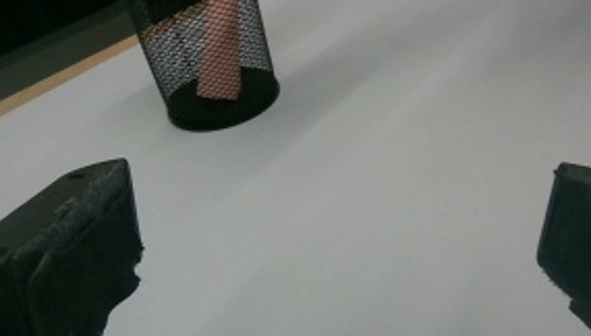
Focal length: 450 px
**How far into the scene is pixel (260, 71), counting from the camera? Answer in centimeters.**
It's roughly 31.0 centimeters from the lens.

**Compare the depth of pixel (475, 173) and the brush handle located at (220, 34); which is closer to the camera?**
Pixel (475, 173) is the nearer one.

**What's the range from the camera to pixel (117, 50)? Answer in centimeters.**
Around 53.0 centimeters.

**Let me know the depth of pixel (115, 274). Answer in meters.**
Roughly 0.087 meters from the viewpoint.

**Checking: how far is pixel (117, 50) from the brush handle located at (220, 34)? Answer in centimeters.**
Straight line: 30.2 centimeters.

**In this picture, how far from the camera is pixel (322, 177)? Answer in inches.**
About 9.7 inches from the camera.

